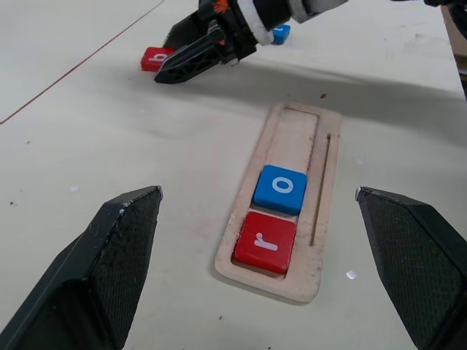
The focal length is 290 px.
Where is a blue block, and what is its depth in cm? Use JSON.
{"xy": [279, 192], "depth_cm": 19.1}
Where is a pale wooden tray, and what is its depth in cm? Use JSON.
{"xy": [299, 140], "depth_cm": 23.4}
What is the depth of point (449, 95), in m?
0.293
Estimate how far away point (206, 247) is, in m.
0.174
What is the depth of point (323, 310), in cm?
15.4
